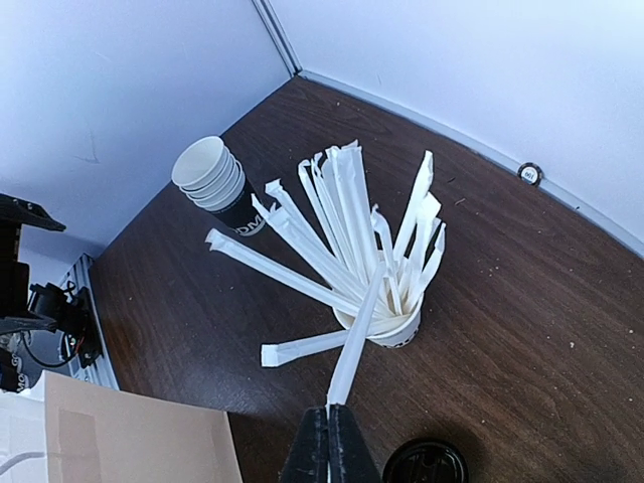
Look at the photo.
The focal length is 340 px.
> How far does the spot at column 583, row 377 lie from the point of view of this shot, in centimetres? Reply in plain English.
Close to 28.9 cm.
> Would the spot at column 211, row 191 be more than 21 cm from the camera in this shot? Answer yes or no.
yes
> Tell me the distance from the camera to the spot at column 233, row 310. I need it in centimetres. Reply in plain English.
Roughly 49.0 cm from the viewpoint.
> Estimate, in the real 3D scene, the distance from the spot at column 488, row 247 to the spot at column 211, row 191. I need it in centimetres. Reply in plain English.
roughly 37.4 cm
> Could you check which is nearer to the camera, the spot at column 488, row 247 or the spot at column 487, row 443? Reply in plain English.
The spot at column 487, row 443 is in front.
> Tell me which of the spot at column 396, row 451 and the spot at column 151, row 136 is more distant from the lens. Reply in plain English.
The spot at column 151, row 136 lies farther out.
> How long would a straight line from the spot at column 233, row 310 to the spot at column 487, row 443 be, in centimetres? Reply in plain English.
The distance is about 38.5 cm.
